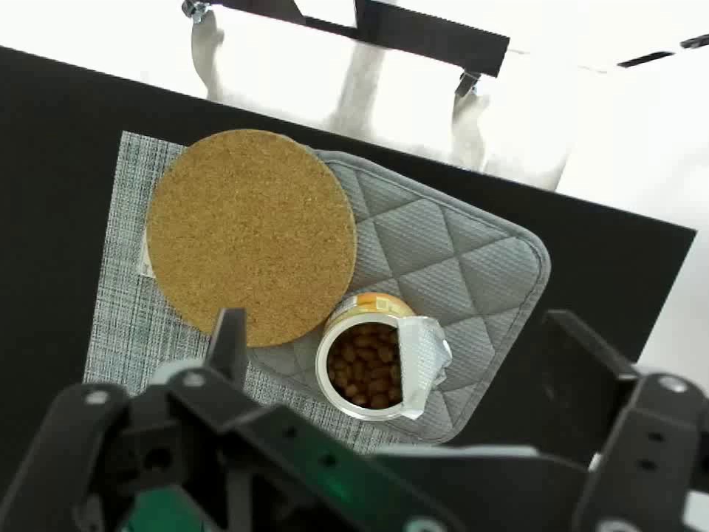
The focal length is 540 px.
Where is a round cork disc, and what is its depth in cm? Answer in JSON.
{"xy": [250, 219], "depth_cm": 44.0}
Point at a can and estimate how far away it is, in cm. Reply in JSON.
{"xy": [372, 307], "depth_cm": 40.6}
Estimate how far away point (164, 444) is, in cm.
11.4
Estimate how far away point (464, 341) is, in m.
0.45
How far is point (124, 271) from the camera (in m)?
0.50
